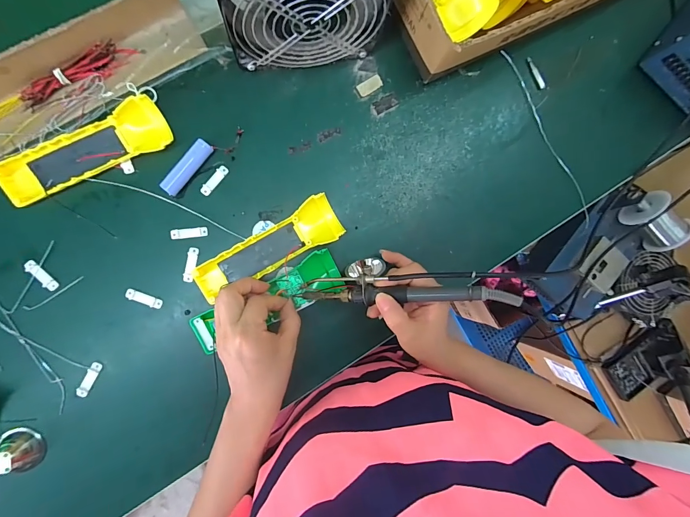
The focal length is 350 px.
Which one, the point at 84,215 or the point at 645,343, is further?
the point at 645,343

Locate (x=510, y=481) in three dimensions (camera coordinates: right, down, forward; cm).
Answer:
(10.7, 14.4, 22.4)

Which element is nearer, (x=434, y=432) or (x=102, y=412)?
(x=434, y=432)

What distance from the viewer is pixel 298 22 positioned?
1.029ft

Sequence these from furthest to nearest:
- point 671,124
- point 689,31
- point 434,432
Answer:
point 671,124 > point 689,31 > point 434,432

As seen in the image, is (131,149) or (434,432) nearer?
(434,432)

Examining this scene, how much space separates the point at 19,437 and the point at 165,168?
318 millimetres

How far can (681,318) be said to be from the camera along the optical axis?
0.671 meters

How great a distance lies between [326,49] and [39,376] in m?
0.454

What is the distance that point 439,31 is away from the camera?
0.338m

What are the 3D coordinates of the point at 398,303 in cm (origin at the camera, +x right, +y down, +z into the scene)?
(4.9, 4.1, 31.8)

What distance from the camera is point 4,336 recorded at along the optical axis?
0.357 m

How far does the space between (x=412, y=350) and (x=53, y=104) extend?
17.24 inches

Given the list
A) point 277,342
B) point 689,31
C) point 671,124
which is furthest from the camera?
point 671,124

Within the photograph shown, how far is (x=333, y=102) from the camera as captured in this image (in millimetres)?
398

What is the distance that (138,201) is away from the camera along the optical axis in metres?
0.369

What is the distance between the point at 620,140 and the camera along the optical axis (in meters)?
0.445

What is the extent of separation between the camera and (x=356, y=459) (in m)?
0.248

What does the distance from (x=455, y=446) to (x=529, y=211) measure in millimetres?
311

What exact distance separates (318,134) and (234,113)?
3.71 inches

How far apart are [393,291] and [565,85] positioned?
1.159 ft

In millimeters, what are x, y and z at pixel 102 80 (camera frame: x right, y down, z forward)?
(-250, -183, 358)

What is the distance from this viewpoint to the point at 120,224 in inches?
14.24
